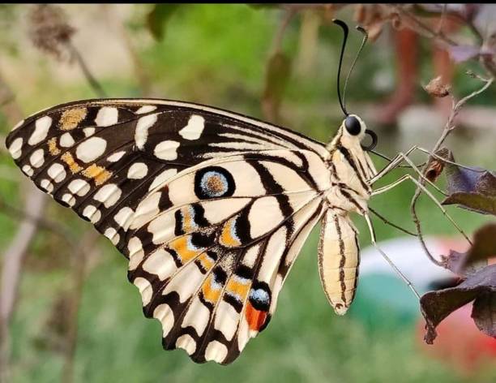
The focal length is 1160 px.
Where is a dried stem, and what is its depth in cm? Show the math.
Position in the image: (434, 148)
Edges: (420, 241), (476, 75)
Apparent size = sqrt((476 - 420)^2 + (241 - 75)^2) = 175 px
Real size: about 2.4 cm
Distance from the camera = focal length * real size / apparent size = 1160 * 2.4 / 175 = 15.9 cm
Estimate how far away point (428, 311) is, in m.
0.14
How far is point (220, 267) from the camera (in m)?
0.20
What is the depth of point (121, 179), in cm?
20.0
